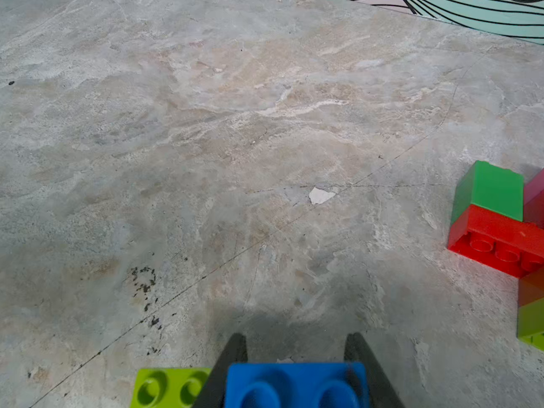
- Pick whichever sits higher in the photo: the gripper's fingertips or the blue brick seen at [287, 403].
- The gripper's fingertips.
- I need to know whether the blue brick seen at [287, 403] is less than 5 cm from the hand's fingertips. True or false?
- True.
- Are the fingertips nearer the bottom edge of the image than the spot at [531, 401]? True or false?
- False.
